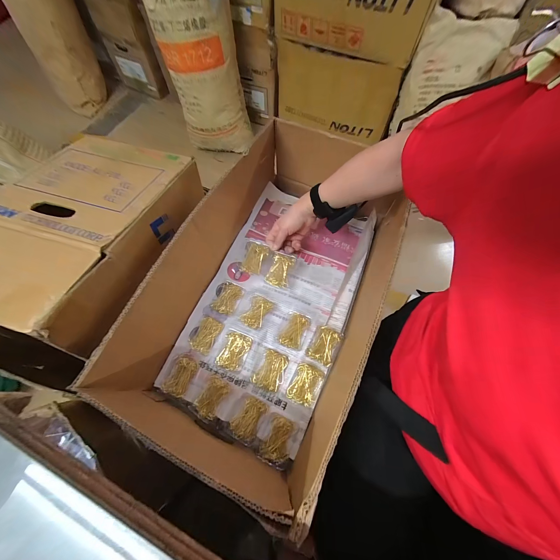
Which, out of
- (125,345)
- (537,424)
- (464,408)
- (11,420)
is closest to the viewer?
(537,424)

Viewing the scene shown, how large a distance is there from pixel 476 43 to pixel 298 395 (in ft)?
4.818

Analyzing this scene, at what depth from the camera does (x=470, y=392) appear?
0.197 m

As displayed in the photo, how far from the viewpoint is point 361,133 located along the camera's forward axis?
1.357 metres

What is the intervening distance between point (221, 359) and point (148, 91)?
234.9cm

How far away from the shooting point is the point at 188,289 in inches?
19.68

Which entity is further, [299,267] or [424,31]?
[424,31]

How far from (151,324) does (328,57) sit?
1421 mm

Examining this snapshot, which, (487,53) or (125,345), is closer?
(125,345)

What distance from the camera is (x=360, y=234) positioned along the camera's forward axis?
606mm

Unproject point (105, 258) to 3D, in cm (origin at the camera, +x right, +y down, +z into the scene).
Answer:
(-29.8, -3.7, 41.1)

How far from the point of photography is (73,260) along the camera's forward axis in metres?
0.398

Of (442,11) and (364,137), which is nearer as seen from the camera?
(442,11)

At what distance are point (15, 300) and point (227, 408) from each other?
37.9 centimetres

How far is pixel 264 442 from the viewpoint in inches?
17.67

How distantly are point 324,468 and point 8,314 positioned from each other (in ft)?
1.553

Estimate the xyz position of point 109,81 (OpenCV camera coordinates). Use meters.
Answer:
(-1.412, -1.647, 1.992)

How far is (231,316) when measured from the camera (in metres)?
0.523

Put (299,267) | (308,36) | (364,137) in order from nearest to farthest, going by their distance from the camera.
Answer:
(299,267), (308,36), (364,137)

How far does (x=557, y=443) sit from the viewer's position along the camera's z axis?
150 millimetres

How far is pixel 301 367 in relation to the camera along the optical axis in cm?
47.8

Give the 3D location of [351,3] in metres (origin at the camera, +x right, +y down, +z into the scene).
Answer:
(0.267, -1.038, 0.902)

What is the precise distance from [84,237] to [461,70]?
1.452 m
